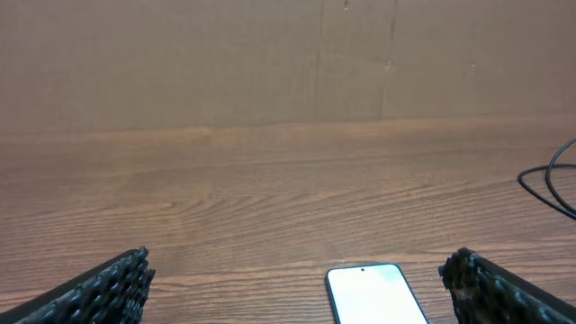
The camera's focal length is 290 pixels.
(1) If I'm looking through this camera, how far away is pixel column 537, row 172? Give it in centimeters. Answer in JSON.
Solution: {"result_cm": 46.2}
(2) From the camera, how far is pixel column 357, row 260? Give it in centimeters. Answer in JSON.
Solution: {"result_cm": 30.8}
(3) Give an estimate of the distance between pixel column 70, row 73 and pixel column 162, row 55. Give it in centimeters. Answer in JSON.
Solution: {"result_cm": 16.8}
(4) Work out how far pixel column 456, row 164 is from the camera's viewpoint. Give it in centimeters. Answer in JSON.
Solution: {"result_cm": 48.1}
